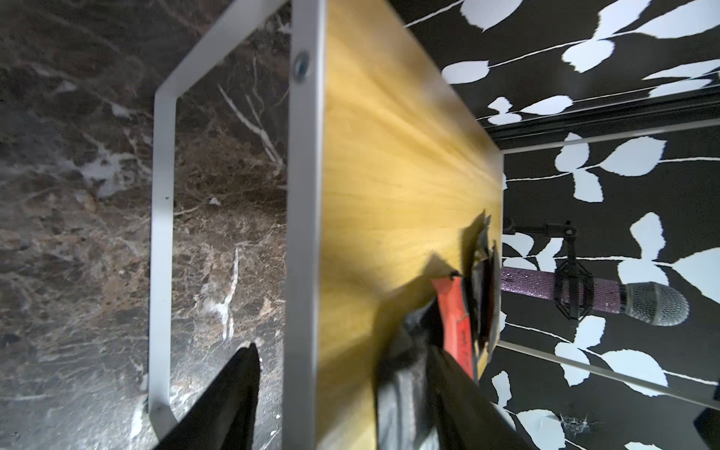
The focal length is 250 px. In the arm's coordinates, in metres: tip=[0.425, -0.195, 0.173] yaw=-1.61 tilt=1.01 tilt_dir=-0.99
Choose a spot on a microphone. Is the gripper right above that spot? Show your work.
Microphone: pixel (651, 302)
Going straight down, the gripper lands at: (353, 361)
Error right in the picture ≈ 0.399 m
Error up in the picture ≈ -0.038 m, after correcting for the viewing angle (in raw pixels, the point is above the landing spot)
Picture right, in the arm's axes = (cos(yaw), sin(yaw)) = (cos(-1.61), sin(-1.61)) = (-0.039, -0.999)
Picture up, in the arm's axes = (-sin(yaw), cos(yaw)) = (0.999, -0.039)
Move = error right × picture right + error up × picture up = 0.399 × (-0.039, -0.999) + (-0.038) × (0.999, -0.039) = (-0.054, -0.397) m
New position = tip + move = (0.425, -0.195) + (-0.054, -0.397) = (0.371, -0.592) m
Length of the move = √((-0.054)² + (-0.397)²) = 0.401 m
Lined up (within 0.02 m)? 0.401 ≥ 0.02, so no
